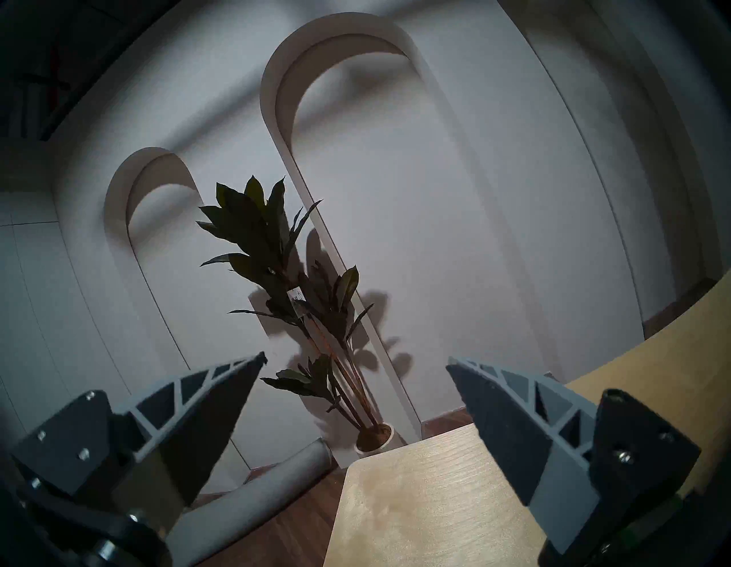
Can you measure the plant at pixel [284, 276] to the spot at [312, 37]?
The 3D distance between the plant at pixel [284, 276] and the spot at [312, 37] comes to 1.28 m.

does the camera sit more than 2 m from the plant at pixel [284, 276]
no

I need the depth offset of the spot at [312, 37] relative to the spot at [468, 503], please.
The distance from the camera to the spot at [312, 37] exceeds that to the spot at [468, 503] by 1.03 m.

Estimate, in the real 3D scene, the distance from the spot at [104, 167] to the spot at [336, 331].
Measured in 3D, the distance from the spot at [104, 167] to the spot at [336, 331] is 1.81 m.

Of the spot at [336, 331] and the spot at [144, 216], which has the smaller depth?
Of the spot at [336, 331] and the spot at [144, 216], nearest the camera position is the spot at [336, 331].

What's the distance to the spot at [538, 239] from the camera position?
The camera is separated from the spot at [538, 239] by 1.19 m.

